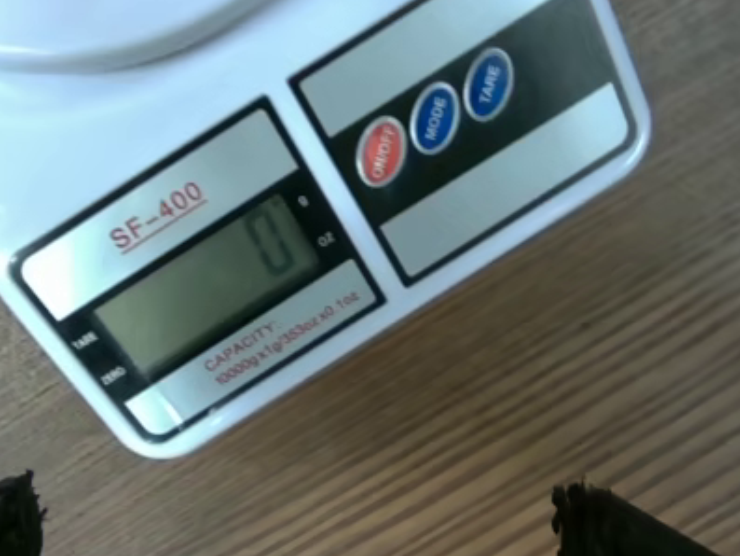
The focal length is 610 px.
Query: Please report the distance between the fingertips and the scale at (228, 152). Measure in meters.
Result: 0.078 meters
